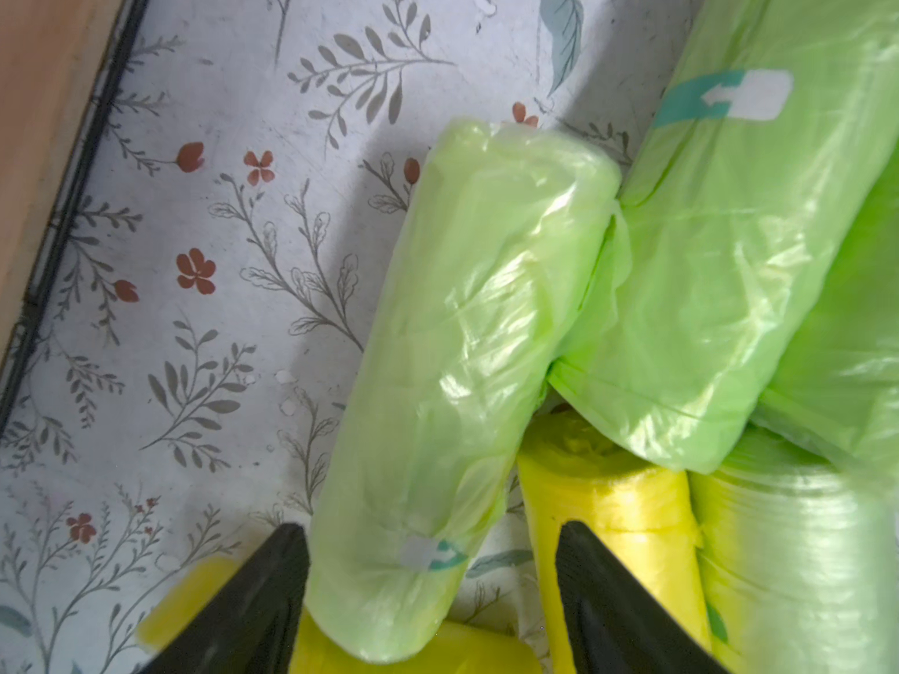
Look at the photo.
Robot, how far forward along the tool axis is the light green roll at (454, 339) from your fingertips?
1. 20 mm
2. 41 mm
1.
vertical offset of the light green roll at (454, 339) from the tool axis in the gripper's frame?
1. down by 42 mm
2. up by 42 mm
2.
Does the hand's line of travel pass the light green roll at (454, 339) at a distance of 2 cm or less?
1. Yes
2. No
2.
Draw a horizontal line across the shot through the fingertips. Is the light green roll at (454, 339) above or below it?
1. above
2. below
1.
